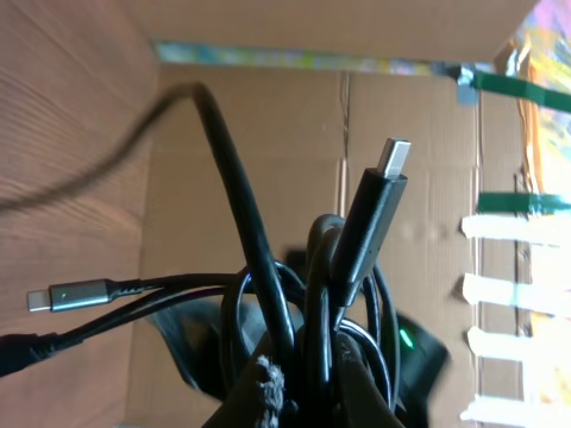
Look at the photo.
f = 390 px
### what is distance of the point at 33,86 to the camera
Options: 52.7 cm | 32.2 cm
52.7 cm

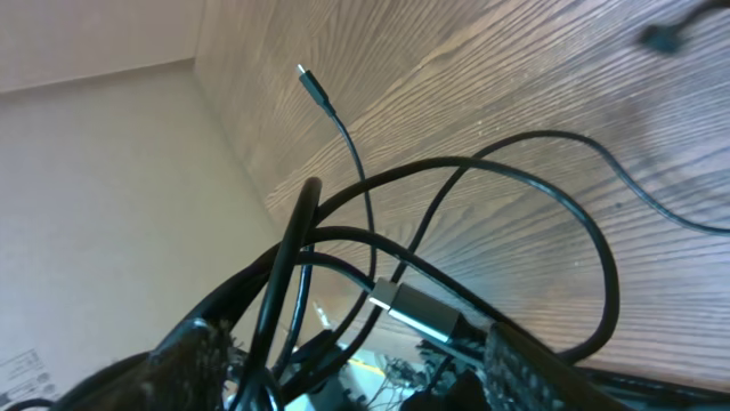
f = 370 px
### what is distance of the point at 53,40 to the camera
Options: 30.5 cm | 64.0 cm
64.0 cm

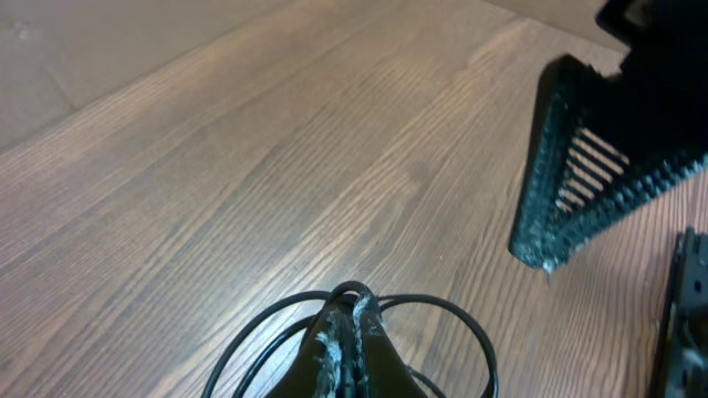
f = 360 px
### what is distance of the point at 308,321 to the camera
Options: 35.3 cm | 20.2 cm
35.3 cm

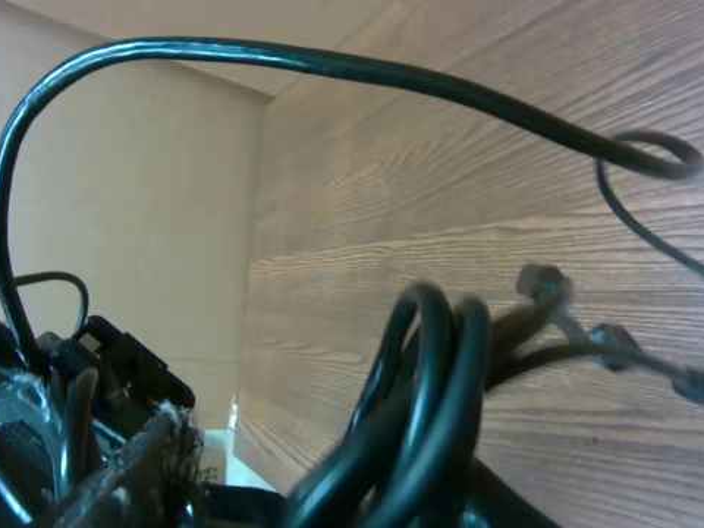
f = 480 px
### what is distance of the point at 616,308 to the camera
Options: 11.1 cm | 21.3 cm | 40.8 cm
40.8 cm

